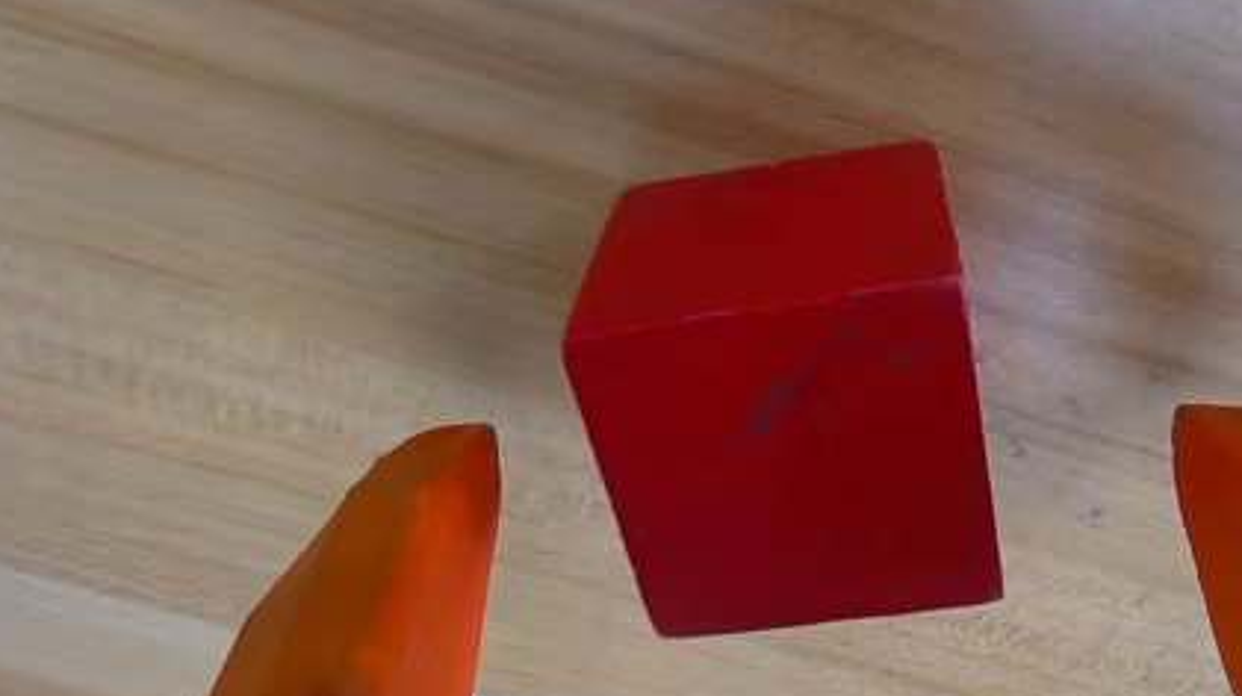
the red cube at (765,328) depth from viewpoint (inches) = 4.3
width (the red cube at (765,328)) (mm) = 37
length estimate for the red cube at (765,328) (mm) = 53
